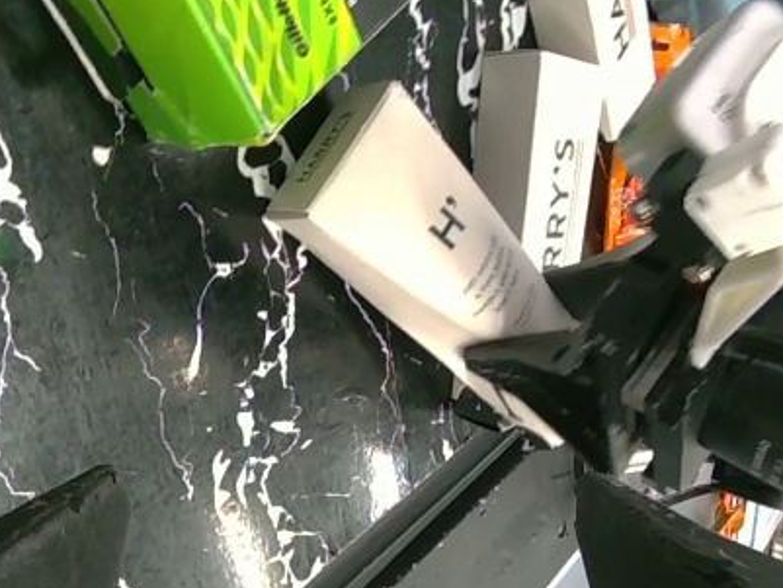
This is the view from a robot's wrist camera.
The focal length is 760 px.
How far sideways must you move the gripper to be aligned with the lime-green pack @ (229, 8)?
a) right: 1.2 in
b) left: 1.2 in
b

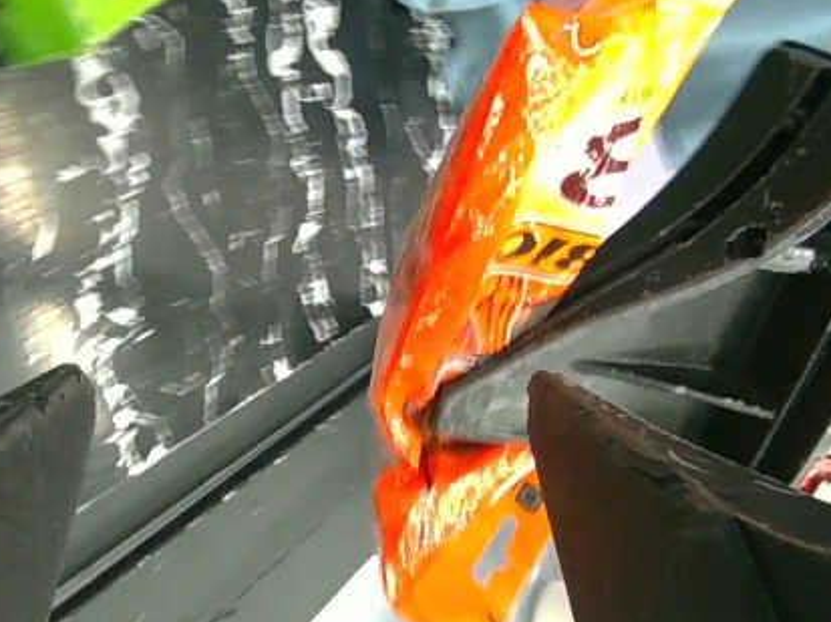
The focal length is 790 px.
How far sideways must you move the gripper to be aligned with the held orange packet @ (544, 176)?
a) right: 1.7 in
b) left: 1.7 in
a

